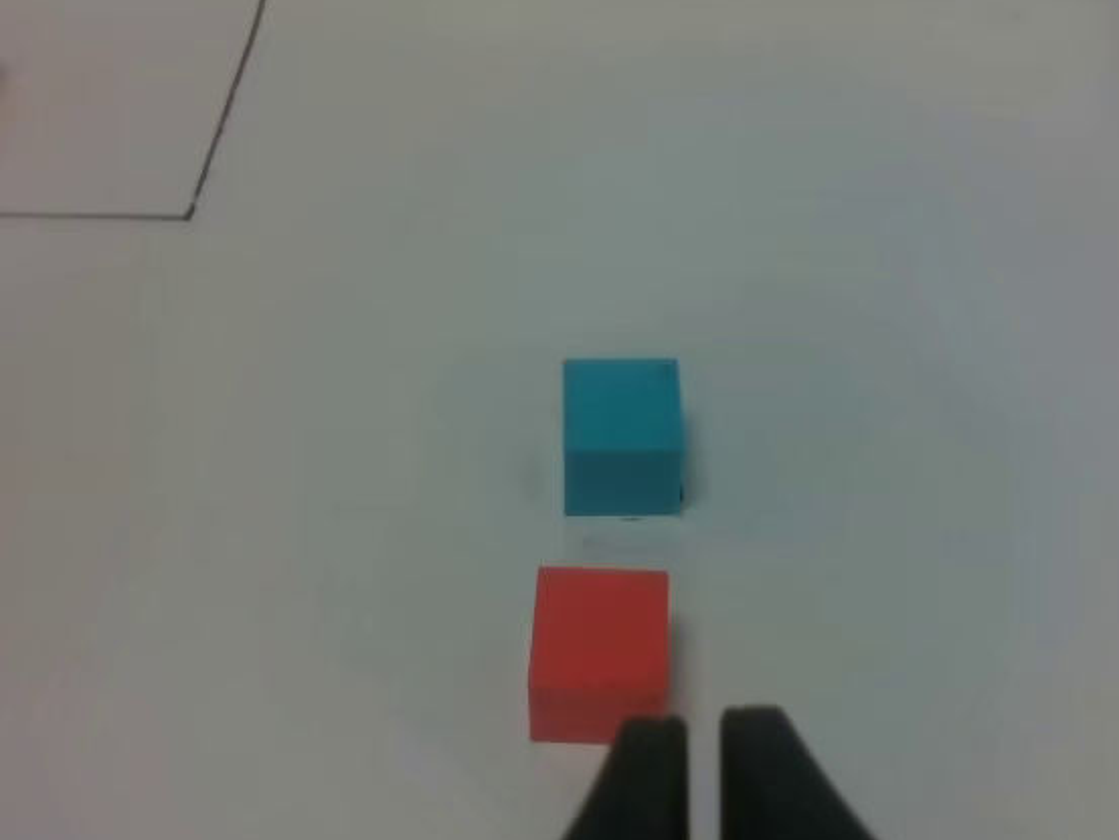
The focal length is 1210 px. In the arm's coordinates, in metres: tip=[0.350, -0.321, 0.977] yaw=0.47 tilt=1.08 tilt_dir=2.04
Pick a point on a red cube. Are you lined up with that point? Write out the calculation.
Red cube: at (599, 654)
Where the gripper would land if lowered vertically: below the picture
Error right in the picture ≈ -0.017 m
Error up in the picture ≈ 0.134 m
Picture right, in the arm's axes = (cos(yaw), sin(yaw)) = (cos(0.47), sin(0.47)) = (0.892, 0.453)
Picture up, in the arm's axes = (-sin(yaw), cos(yaw)) = (-0.453, 0.892)
Move = error right × picture right + error up × picture up = -0.017 × (0.892, 0.453) + 0.134 × (-0.453, 0.892) = (-0.076, 0.112) m
New position = tip + move = (0.350, -0.321) + (-0.076, 0.112) = (0.274, -0.209) m
Distance to move = √((-0.076)² + 0.112²) = 0.135 m
Lined up (within 0.02 m)? 0.135 ≥ 0.02, so no
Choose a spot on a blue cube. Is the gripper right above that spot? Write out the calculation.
Blue cube: at (620, 436)
Where the gripper would land if lowered vertically: below the picture
Error right in the picture ≈ -0.012 m
Error up in the picture ≈ 0.218 m
Picture right, in the arm's axes = (cos(yaw), sin(yaw)) = (cos(0.47), sin(0.47)) = (0.892, 0.453)
Picture up, in the arm's axes = (-sin(yaw), cos(yaw)) = (-0.453, 0.892)
Move = error right × picture right + error up × picture up = -0.012 × (0.892, 0.453) + 0.218 × (-0.453, 0.892) = (-0.109, 0.189) m
New position = tip + move = (0.350, -0.321) + (-0.109, 0.189) = (0.241, -0.132) m
Distance to move = √((-0.109)² + 0.189²) = 0.218 m
Lined up (within 0.02 m)? 0.218 ≥ 0.02, so no
